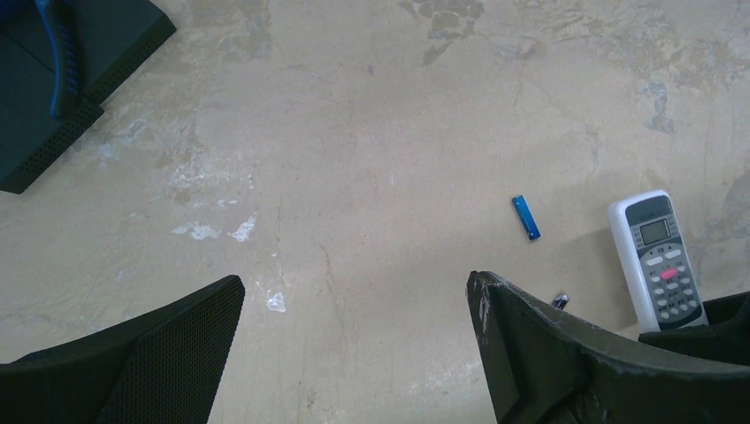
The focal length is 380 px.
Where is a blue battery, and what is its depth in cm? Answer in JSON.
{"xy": [519, 202], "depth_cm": 35.3}
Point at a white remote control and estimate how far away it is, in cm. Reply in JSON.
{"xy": [660, 277], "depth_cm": 29.2}
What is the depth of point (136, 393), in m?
0.082
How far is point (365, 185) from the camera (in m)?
0.351
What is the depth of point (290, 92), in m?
0.357
